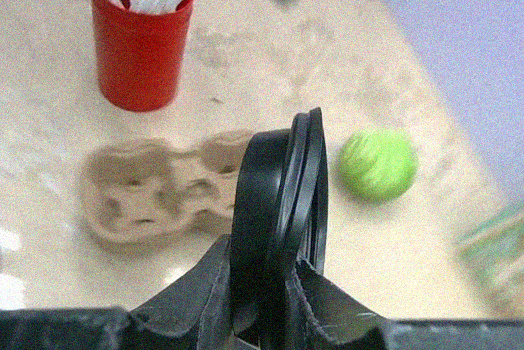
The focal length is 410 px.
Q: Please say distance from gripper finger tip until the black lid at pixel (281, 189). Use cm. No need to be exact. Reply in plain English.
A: The black lid at pixel (281, 189) is located 4 cm from the end effector's fingertips.
